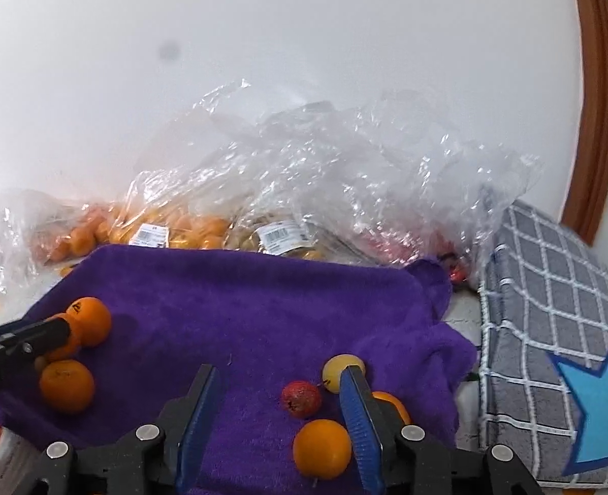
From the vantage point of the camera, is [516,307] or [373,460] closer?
[373,460]

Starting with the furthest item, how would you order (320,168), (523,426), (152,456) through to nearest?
(320,168)
(523,426)
(152,456)

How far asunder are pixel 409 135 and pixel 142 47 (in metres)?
0.370

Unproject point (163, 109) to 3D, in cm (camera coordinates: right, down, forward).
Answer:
(-18.8, -19.9, 37.7)

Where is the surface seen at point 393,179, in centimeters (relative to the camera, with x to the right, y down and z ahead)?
(9.0, -7.0, 30.2)

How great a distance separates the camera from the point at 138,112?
1.236 feet

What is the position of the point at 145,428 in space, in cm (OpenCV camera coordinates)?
(-4.3, 4.8, 6.6)

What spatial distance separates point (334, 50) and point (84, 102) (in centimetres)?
37.3

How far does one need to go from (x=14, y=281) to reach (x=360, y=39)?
0.541 meters

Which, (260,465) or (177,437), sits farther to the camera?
(260,465)

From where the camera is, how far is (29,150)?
0.386 meters

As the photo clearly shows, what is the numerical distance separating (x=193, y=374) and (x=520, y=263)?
305 mm

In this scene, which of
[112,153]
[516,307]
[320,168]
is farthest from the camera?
[112,153]

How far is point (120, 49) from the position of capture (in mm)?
330

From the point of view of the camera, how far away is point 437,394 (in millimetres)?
156

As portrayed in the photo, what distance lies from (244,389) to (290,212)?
0.193 m

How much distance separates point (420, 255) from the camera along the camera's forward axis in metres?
0.293

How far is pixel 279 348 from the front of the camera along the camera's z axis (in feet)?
0.738

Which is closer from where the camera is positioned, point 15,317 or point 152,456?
point 152,456

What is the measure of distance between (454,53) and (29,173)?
72.0 centimetres

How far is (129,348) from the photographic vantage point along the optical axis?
0.212m

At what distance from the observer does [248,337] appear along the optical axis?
233 mm

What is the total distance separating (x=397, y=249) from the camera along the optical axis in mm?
305
